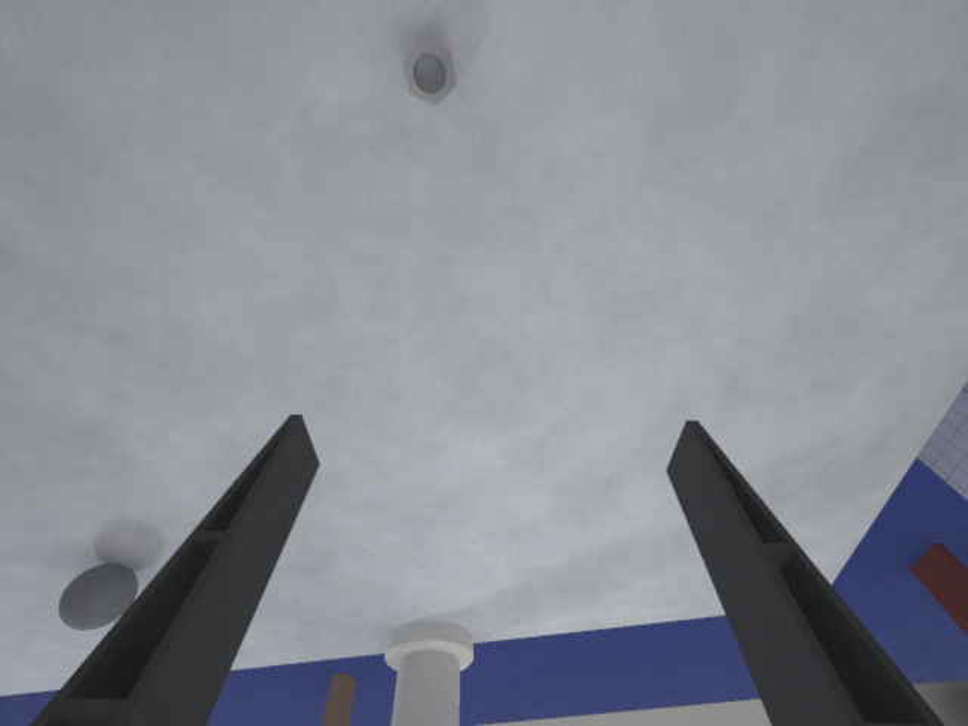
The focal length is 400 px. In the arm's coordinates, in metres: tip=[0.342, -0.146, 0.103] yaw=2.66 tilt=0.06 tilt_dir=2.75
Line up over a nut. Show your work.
Nut: at (413, 77)
Where the gripper would land: (480, 267)
Error right in the picture ≈ -0.022 m
Error up in the picture ≈ 0.071 m
Picture right, in the arm's axes = (cos(yaw), sin(yaw)) = (cos(2.66), sin(2.66)) = (-0.886, 0.463)
Picture up, in the arm's axes = (-sin(yaw), cos(yaw)) = (-0.463, -0.886)
Move = error right × picture right + error up × picture up = -0.022 × (-0.886, 0.463) + 0.071 × (-0.463, -0.886) = (-0.013, -0.073) m
Goal = tip + move = (0.342, -0.146) + (-0.013, -0.073) = (0.329, -0.219) m
Distance to move = √((-0.013)² + (-0.073)²) = 0.074 m
Already lined up (within 0.02 m)? 0.074 ≥ 0.02, so no
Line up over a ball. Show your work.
Ball: at (97, 596)
Where the gripper would land: (480, 267)
Error right in the picture ≈ -0.278 m
Error up in the picture ≈ -0.232 m
Picture right, in the arm's axes = (cos(yaw), sin(yaw)) = (cos(2.66), sin(2.66)) = (-0.886, 0.463)
Picture up, in the arm's axes = (-sin(yaw), cos(yaw)) = (-0.463, -0.886)
Move = error right × picture right + error up × picture up = -0.278 × (-0.886, 0.463) + (-0.232) × (-0.463, -0.886) = (0.354, 0.077) m
Goal = tip + move = (0.342, -0.146) + (0.354, 0.077) = (0.696, -0.069) m
Distance to move = √(0.354² + 0.077²) = 0.362 m
Already lined up (within 0.02 m)? 0.362 ≥ 0.02, so no
